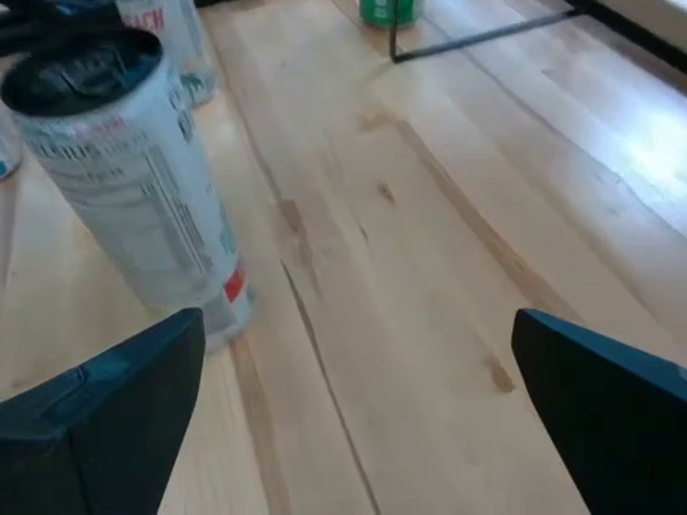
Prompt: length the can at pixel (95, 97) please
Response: Probably 156mm.

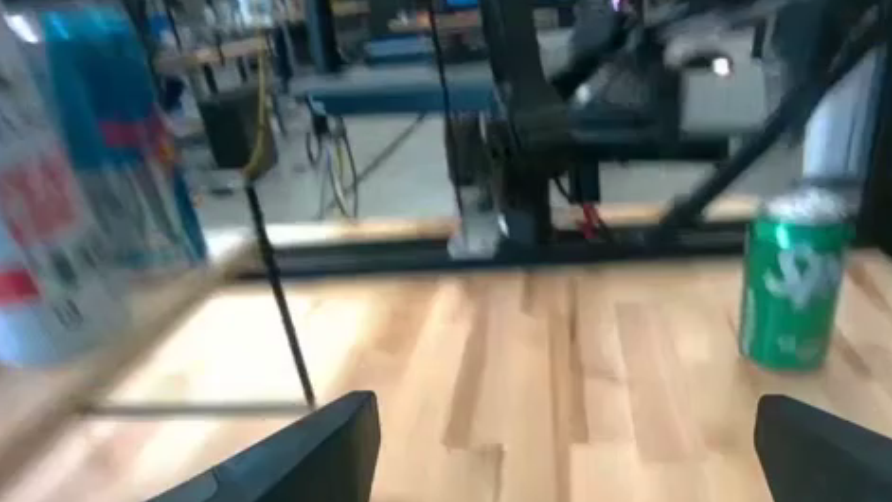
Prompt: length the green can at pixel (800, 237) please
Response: Probably 131mm.

